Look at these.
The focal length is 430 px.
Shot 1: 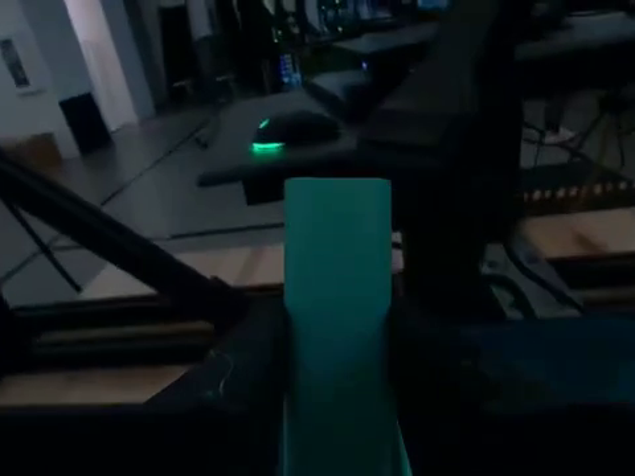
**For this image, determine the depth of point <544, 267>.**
~332 millimetres

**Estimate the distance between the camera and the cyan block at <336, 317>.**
~95 millimetres

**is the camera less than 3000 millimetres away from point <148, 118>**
No

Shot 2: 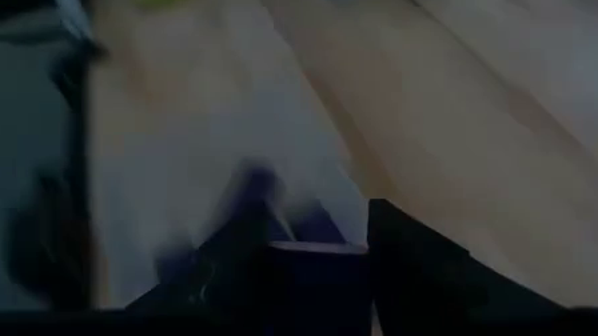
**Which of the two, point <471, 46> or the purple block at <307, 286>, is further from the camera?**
Point <471, 46>

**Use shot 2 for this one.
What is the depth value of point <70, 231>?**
~280 millimetres

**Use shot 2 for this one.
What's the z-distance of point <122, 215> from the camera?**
~312 millimetres

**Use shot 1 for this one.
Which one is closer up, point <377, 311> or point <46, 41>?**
Point <377, 311>

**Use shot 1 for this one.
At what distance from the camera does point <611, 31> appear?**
~542 millimetres

